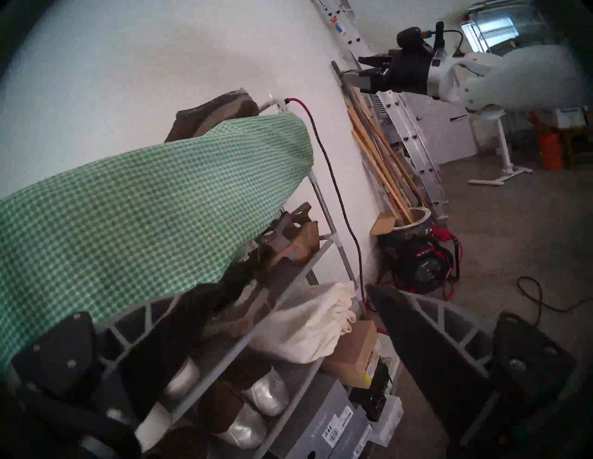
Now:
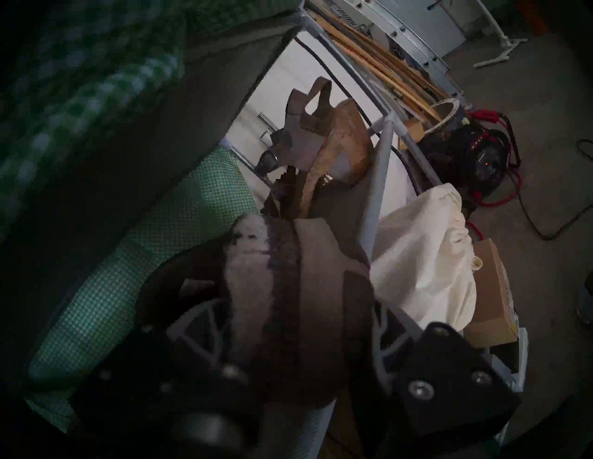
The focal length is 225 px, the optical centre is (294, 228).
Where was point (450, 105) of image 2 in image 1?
[423, 213]
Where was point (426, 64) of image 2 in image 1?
[422, 171]
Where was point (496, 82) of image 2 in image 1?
[478, 203]
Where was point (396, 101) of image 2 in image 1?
[382, 195]
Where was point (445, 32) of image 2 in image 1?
[461, 141]
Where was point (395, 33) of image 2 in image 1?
[406, 139]
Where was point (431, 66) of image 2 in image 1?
[426, 174]
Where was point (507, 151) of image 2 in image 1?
[449, 266]
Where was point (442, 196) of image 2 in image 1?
[341, 287]
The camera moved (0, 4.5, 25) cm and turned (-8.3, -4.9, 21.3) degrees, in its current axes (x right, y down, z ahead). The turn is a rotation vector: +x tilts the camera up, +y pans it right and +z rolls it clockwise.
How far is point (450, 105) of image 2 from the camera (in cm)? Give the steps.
Same point in image 1: (423, 213)
Lens distortion: too large to triangulate
Depth by eye ~ 110.0 cm
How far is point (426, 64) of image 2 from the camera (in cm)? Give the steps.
Same point in image 1: (422, 171)
Lens distortion: too large to triangulate
Depth by eye ~ 135.7 cm
